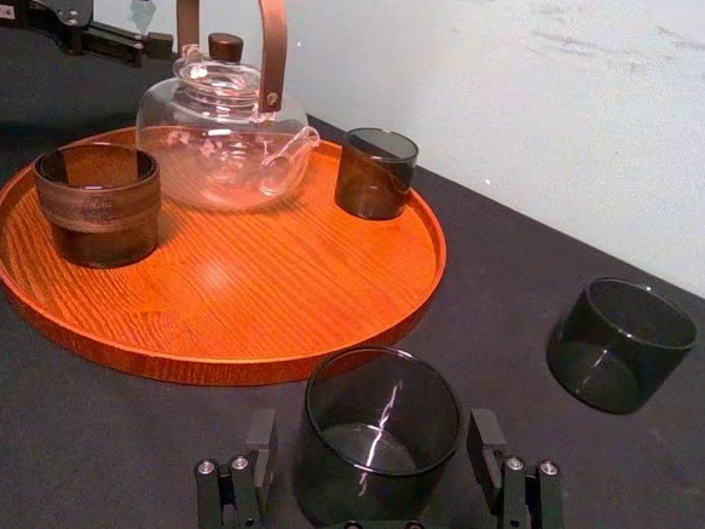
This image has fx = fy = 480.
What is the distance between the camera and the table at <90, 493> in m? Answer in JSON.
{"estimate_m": 0.197}

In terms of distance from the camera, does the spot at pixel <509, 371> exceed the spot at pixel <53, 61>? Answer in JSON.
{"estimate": false}

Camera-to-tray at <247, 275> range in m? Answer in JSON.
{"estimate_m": 0.328}

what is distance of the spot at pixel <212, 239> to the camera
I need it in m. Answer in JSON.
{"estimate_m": 0.357}

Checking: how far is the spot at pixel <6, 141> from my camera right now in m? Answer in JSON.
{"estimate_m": 0.435}

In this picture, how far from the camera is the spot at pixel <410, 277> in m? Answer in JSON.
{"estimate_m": 0.358}

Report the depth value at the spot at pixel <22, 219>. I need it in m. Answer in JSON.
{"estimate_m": 0.334}

